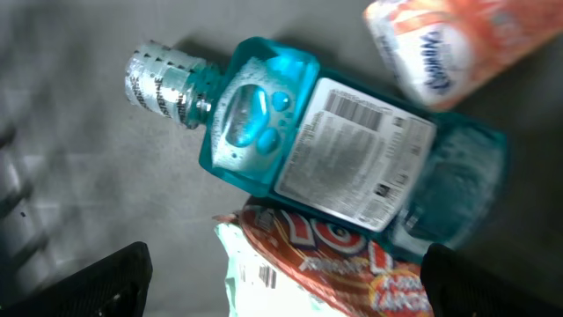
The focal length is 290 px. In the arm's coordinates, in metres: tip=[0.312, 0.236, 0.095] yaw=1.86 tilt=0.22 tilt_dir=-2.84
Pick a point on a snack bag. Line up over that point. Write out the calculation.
Snack bag: at (339, 264)
Where the gripper would land: (281, 213)
Offset right in the image: about 0.026 m
Offset up in the image: about -0.024 m
Image right, in the arm's axes = (cos(yaw), sin(yaw)) = (cos(1.86), sin(1.86)) = (-0.285, 0.958)
Image up, in the arm's axes = (-sin(yaw), cos(yaw)) = (-0.958, -0.285)
Move = offset right * image right + offset up * image up = 0.026 * (-0.285, 0.958) + (-0.024) * (-0.958, -0.285) = (0.016, 0.032) m
New position = tip + move = (0.312, 0.236) + (0.016, 0.032) = (0.328, 0.268) m
Distance to move = sqrt(0.016^2 + 0.032^2) = 0.036 m
Already lined up (within 0.02 m)? 0.036 >= 0.02, so no
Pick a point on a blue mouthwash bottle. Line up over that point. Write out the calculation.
Blue mouthwash bottle: at (390, 168)
Where the gripper would land: (281, 213)
Offset right in the image: about 0.048 m
Offset up in the image: about 0.021 m
Image right, in the arm's axes = (cos(yaw), sin(yaw)) = (cos(1.86), sin(1.86)) = (-0.285, 0.958)
Image up, in the arm's axes = (-sin(yaw), cos(yaw)) = (-0.958, -0.285)
Move = offset right * image right + offset up * image up = 0.048 * (-0.285, 0.958) + 0.021 * (-0.958, -0.285) = (-0.034, 0.040) m
New position = tip + move = (0.312, 0.236) + (-0.034, 0.040) = (0.278, 0.276) m
Distance to move = sqrt((-0.034)^2 + 0.040^2) = 0.052 m
Already lined up (within 0.02 m)? 0.052 >= 0.02, so no
